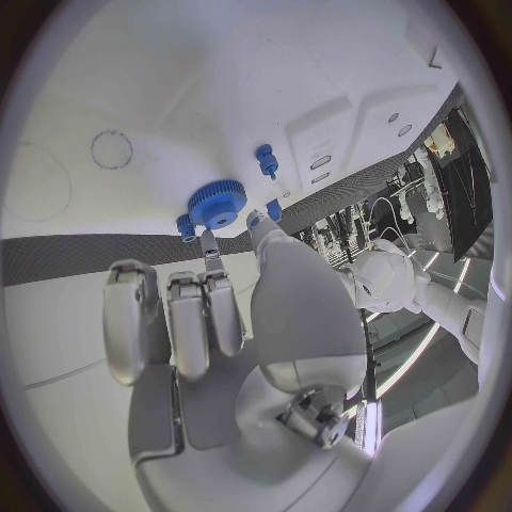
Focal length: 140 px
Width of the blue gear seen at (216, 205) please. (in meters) I'd say 0.057 meters.
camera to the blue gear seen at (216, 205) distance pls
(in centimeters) Around 12.8 centimeters.
